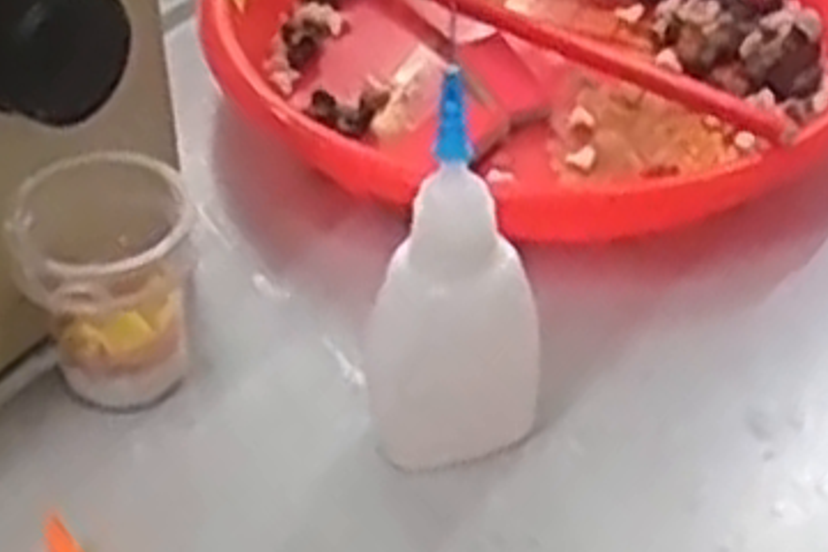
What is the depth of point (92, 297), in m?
0.33
